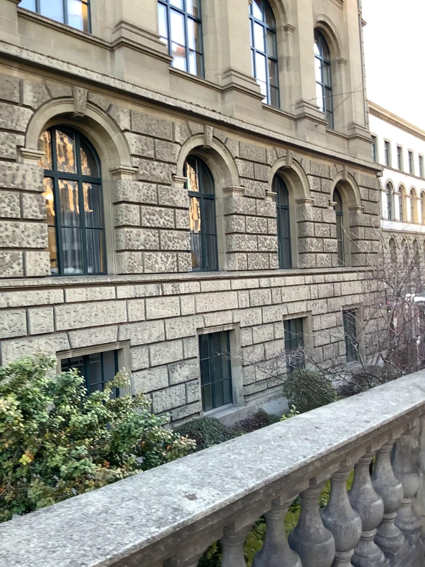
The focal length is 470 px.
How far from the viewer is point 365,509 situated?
94.3 inches

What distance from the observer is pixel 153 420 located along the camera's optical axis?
246 cm

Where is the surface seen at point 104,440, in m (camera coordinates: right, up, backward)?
(-0.52, -0.79, -2.27)

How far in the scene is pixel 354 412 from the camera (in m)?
2.21

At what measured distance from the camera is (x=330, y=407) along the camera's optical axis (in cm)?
235

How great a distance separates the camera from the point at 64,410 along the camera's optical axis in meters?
2.19

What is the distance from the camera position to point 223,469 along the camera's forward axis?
151 cm

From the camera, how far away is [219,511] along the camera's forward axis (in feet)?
4.62

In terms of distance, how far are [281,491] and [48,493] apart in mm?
966

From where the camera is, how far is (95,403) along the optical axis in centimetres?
239

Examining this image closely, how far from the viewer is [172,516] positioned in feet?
4.05

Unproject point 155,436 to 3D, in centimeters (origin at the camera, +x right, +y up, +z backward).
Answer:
(-30, -83, -244)

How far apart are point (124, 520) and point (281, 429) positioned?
89 centimetres

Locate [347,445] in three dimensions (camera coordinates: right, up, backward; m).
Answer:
(0.58, -0.72, -2.00)

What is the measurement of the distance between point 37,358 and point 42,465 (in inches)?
19.1
